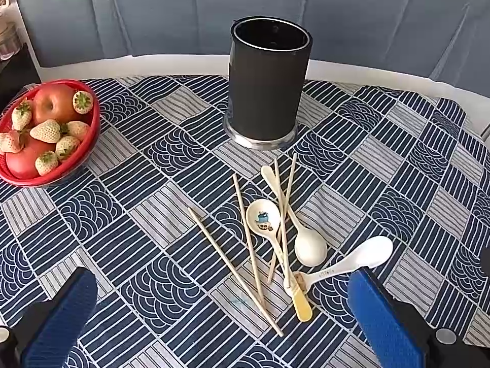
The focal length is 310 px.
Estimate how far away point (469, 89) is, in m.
0.583
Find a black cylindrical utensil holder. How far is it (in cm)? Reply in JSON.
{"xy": [273, 75], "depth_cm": 36.1}
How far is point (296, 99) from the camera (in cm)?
41.6
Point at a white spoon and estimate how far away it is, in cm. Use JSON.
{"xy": [310, 246], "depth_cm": 34.8}
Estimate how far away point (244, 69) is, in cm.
37.1
